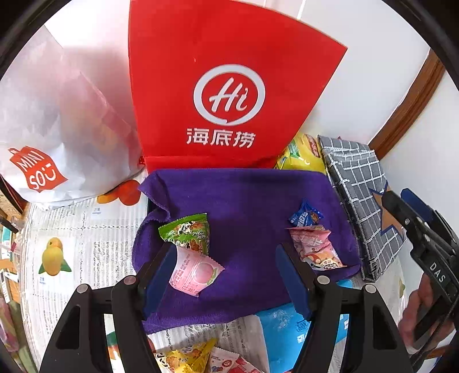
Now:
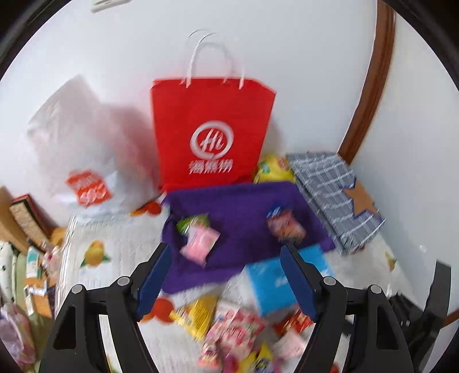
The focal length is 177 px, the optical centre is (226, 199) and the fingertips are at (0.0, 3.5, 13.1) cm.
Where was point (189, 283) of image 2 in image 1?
[176, 320]
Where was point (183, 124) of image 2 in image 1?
[182, 61]
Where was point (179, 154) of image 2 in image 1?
[171, 111]
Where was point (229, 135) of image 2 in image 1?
[259, 92]
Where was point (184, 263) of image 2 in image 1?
[170, 291]
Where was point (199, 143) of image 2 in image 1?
[208, 97]
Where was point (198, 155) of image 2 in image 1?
[204, 116]
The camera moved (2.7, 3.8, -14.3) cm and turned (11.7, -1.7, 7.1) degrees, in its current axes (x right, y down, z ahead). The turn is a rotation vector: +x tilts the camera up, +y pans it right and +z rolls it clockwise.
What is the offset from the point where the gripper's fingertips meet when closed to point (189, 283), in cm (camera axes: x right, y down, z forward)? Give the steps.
Match in image 1: (176, 320)
Lens distortion: too large to triangulate
Depth by eye ~ 26.9 cm
Right of the camera ~ -6.2 cm
Down from the camera ~ 14.1 cm
Offset = (right, down, depth) - fingertips = (-6.2, 14.1, 26.9) - (0.0, 3.5, 13.1) = (-6.2, 10.6, 13.8) cm
Between the fingers? no
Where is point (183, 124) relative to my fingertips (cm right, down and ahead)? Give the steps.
Match in image 1: (182, 61)
Lens distortion: too large to triangulate
Depth by eye ~ 29.9 cm
Right of the camera ~ -8.0 cm
Down from the camera ~ -13.7 cm
Offset = (right, down, depth) - fingertips = (-8.0, -13.7, 29.9) - (0.0, 3.5, 13.1) = (-8.0, -17.2, 16.8) cm
Between the fingers? no
